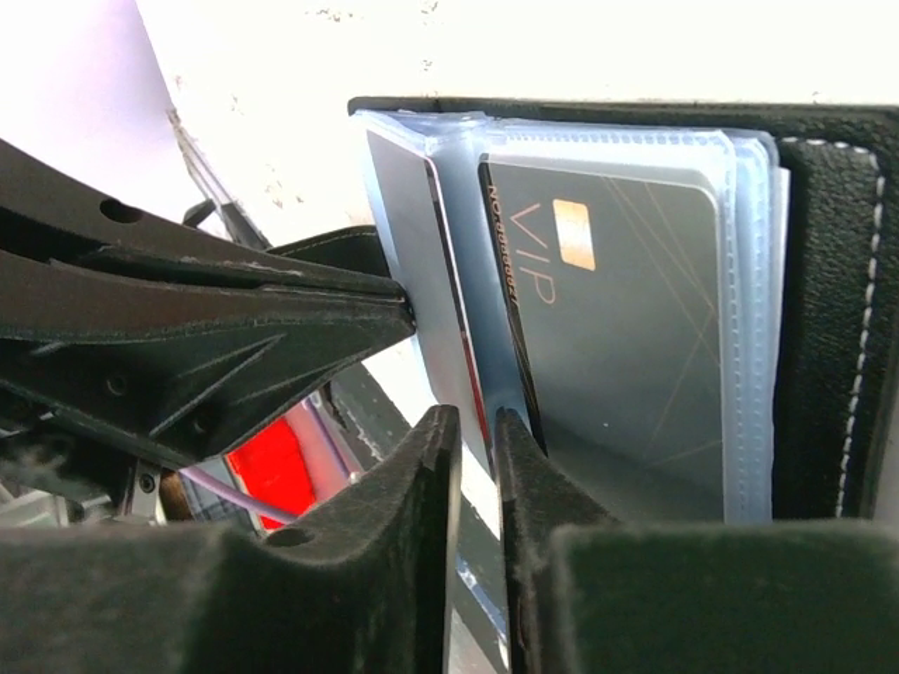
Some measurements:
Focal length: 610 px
- Camera distance of the card holder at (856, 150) (millimeters)? No need to be exact. Digits only.
= 62
- how far the gold chip from gripper fingers
I need it in millimeters. No need to be exact. Digits only.
= 68
- What side-to-side motion aligns the claw with the card holder (millimeters)? No need to be exact.
= right 42
